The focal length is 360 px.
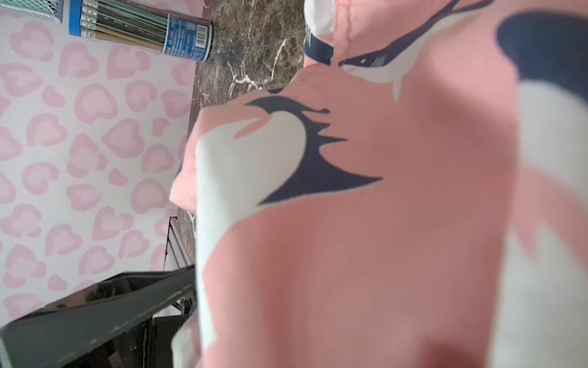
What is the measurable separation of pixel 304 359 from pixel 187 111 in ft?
2.37

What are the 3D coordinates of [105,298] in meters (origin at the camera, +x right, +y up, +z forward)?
(-0.067, -0.037, 0.129)

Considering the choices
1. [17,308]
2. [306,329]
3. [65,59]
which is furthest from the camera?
[17,308]

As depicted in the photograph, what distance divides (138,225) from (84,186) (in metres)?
0.13

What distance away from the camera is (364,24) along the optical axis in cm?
19.1

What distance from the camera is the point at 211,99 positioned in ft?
1.82

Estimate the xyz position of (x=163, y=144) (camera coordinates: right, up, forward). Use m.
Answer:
(-0.268, 0.077, 0.727)

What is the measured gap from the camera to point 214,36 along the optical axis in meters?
0.57

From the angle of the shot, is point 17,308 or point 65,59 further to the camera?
point 17,308

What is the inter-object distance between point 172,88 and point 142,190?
0.20 meters

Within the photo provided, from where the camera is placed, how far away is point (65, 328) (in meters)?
0.12

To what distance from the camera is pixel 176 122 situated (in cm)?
72.7

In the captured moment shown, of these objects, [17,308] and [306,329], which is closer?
[306,329]

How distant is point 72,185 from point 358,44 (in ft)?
2.19

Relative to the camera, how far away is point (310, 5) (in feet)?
0.64

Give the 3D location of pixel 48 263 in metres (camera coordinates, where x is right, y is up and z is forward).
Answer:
(-0.476, -0.141, 0.692)

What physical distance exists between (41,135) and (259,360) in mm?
731

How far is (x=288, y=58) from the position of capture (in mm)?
336

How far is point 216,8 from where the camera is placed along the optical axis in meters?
0.56

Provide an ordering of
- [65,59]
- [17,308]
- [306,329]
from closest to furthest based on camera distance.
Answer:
[306,329], [65,59], [17,308]

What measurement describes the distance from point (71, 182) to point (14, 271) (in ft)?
0.61

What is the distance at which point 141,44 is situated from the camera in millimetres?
545
